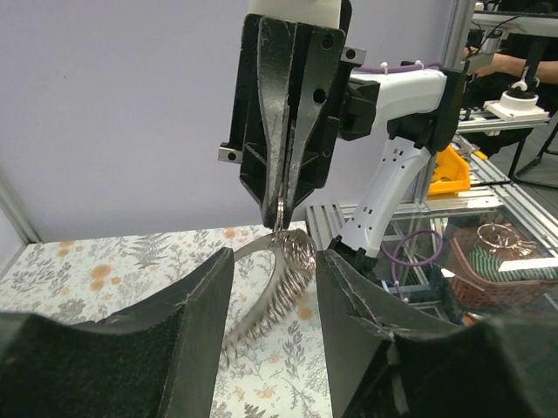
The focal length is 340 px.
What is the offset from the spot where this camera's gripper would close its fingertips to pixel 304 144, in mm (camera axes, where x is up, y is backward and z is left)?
(56, -34, -17)

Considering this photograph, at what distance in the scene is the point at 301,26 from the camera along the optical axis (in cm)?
19.8

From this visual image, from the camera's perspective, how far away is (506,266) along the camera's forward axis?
70.0 cm

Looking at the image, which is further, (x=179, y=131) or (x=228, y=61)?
(x=179, y=131)

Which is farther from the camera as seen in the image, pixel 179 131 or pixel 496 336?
pixel 179 131

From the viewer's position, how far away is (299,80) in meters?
0.20

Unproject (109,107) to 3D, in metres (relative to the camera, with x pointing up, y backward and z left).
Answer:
(0.225, -0.712, 0.364)

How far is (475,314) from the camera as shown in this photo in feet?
2.04

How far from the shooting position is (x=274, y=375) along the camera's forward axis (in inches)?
21.66

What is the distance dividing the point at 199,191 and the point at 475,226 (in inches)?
26.82

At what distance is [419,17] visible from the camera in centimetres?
64.4

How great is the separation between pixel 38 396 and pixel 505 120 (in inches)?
57.88

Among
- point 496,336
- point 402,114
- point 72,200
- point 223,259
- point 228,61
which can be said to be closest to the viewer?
point 496,336

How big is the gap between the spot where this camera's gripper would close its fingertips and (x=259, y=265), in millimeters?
608

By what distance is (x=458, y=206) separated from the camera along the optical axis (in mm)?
871

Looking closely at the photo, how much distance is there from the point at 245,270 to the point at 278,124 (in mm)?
586

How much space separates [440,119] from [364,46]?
27.1 cm

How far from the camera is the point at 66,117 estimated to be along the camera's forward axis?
2.354 ft

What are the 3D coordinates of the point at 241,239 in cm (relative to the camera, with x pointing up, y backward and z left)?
(-6.2, -82.3, 9.7)

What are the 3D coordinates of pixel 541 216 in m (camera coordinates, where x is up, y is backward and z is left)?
(-0.007, -0.825, -0.642)

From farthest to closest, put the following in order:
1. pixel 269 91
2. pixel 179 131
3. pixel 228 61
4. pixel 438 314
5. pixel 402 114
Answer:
pixel 179 131
pixel 228 61
pixel 438 314
pixel 402 114
pixel 269 91

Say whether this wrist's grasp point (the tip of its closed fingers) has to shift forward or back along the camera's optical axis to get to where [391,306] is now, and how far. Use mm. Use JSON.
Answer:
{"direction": "back", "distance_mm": 66}

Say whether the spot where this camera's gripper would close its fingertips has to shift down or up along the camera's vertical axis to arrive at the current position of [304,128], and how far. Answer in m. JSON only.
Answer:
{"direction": "up", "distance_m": 0.065}

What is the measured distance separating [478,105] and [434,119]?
1069 mm

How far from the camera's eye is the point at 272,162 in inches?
6.90

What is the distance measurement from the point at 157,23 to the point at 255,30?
0.54 m

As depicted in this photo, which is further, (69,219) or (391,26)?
(69,219)
